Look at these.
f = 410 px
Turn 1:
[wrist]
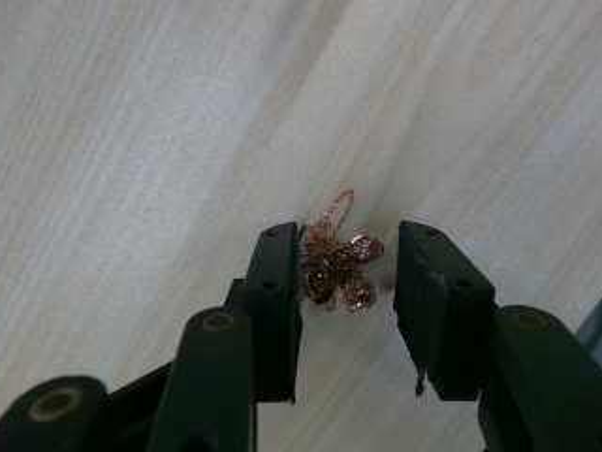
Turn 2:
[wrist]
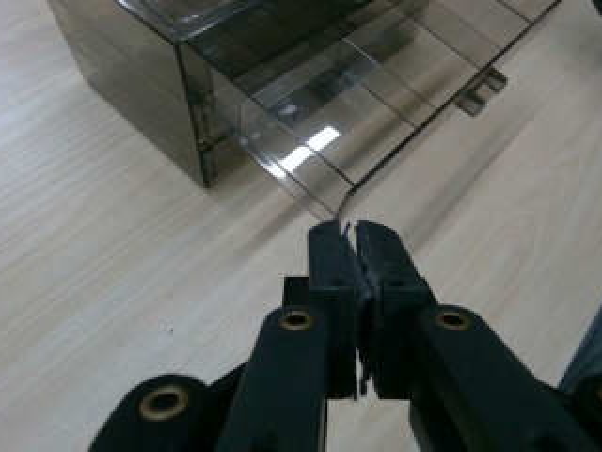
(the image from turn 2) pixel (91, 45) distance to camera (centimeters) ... 24.1
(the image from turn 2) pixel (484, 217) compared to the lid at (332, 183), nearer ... lid at (332, 183)
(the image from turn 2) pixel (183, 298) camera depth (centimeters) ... 22.1
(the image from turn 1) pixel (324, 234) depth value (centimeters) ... 11.1
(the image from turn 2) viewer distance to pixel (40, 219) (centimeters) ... 23.7
